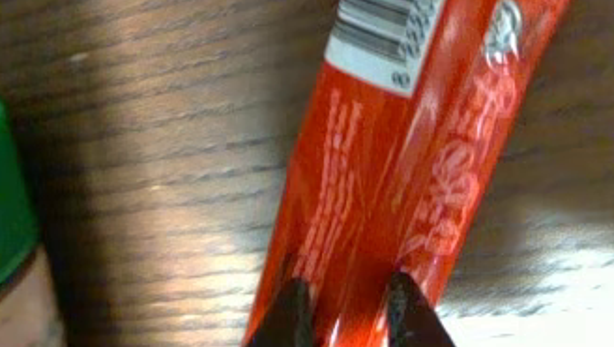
Looking through the camera, the spot at (x=386, y=167) is about 8.9 cm away.
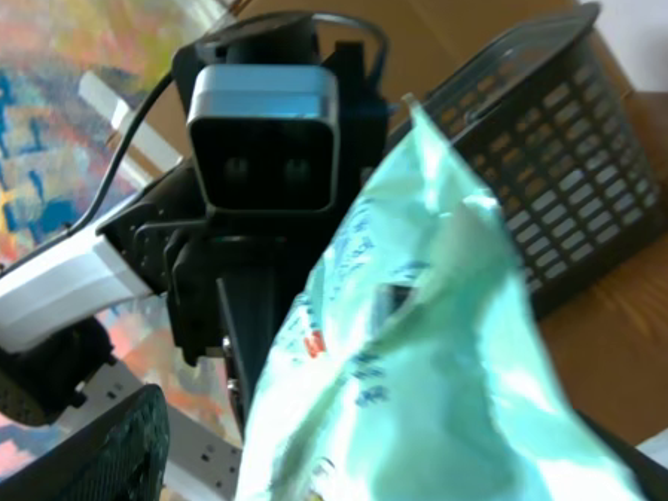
Looking through the camera, the spot at (x=636, y=30) is about 79.1 cm away.
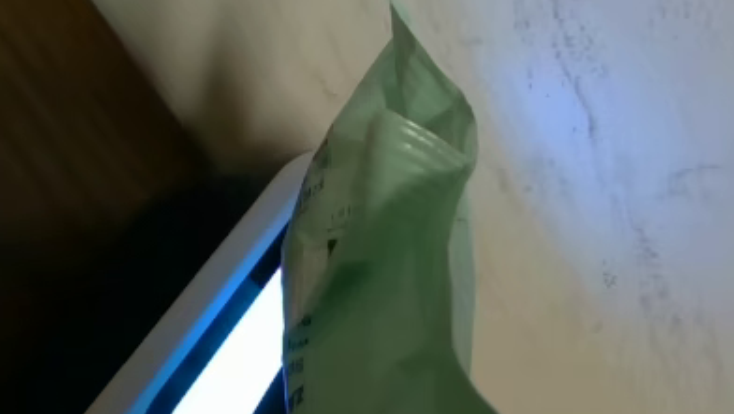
Looking through the camera, the spot at (x=575, y=276) is about 23.0 cm away.
